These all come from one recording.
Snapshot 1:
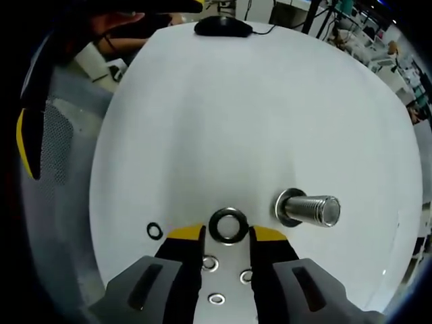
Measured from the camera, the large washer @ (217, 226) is 4.8 in away.
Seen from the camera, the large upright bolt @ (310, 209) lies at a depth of 2.8 in.
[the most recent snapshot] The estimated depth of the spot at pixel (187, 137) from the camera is 5.6 in.
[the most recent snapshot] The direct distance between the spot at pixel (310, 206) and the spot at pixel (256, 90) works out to 5.5 in.
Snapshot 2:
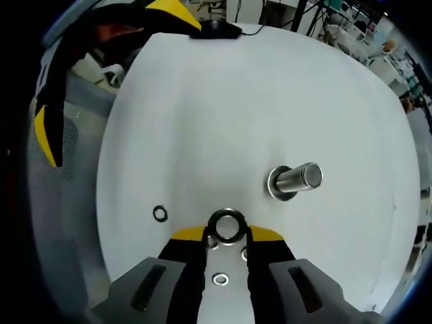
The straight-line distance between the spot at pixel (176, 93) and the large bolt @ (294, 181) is 7.0 in.
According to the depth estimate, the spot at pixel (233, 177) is 5.8 in from the camera.
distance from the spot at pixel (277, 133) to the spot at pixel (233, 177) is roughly 2.9 in
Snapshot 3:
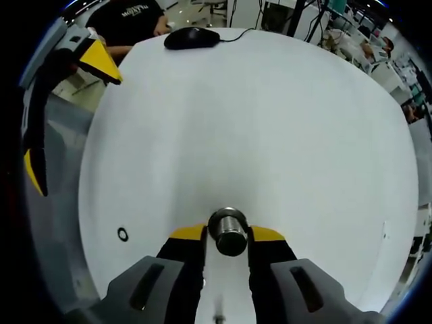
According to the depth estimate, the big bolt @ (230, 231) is 3.0 in from the camera.
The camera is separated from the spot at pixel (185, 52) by 7.7 in.
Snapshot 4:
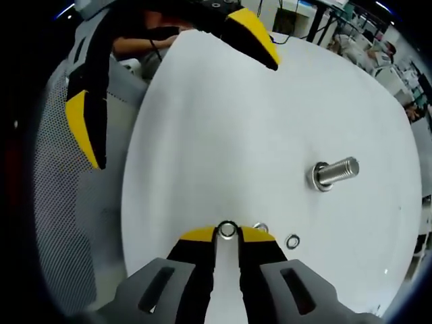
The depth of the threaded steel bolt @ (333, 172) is 4.2 in.
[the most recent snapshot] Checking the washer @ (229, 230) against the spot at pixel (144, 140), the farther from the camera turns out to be the spot at pixel (144, 140).
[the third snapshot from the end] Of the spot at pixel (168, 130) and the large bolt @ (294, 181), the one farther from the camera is the spot at pixel (168, 130).
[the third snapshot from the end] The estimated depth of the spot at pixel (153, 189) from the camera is 5.8 in.
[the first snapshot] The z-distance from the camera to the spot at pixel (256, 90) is 6.0 in.
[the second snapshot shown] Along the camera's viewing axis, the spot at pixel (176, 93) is 6.8 in out.
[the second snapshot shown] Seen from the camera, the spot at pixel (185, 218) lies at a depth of 5.5 in.
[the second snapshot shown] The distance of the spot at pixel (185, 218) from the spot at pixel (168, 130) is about 4.1 in.
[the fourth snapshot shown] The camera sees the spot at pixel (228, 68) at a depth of 7.7 in.
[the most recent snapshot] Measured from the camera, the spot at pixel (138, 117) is 7.0 in away.
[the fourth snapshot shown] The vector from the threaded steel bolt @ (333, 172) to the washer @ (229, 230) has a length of 4.6 in.
